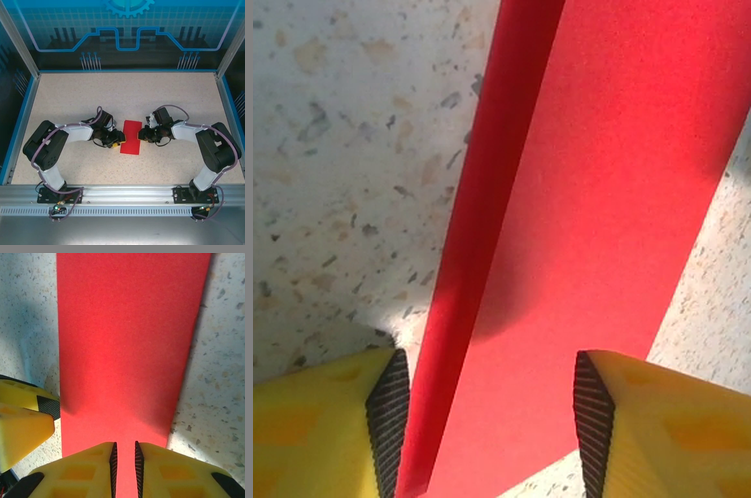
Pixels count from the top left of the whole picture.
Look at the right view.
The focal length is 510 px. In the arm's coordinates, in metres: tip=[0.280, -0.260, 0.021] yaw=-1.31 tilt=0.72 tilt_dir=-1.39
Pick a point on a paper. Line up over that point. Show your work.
Paper: at (639, 109)
Going straight down, the gripper lands at: (457, 339)
Gap right in the image ~ 0.050 m
Gap up in the image ~ 0.035 m
Image right, in the arm's axes = (cos(yaw), sin(yaw)) = (cos(-1.31), sin(-1.31)) = (0.258, -0.966)
Image up, in the arm's axes = (-sin(yaw), cos(yaw)) = (0.966, 0.258)
Move = gap right * image right + gap up * image up = 0.050 * (0.258, -0.966) + 0.035 * (0.966, 0.258) = (0.047, -0.039) m
Target = tip + move = (0.280, -0.260) + (0.047, -0.039) = (0.327, -0.299) m
Distance to move = sqrt(0.047**2 + (-0.039)**2) = 0.061 m
Lined up to begin with (within 0.02 m)? 0.061 >= 0.02, so no
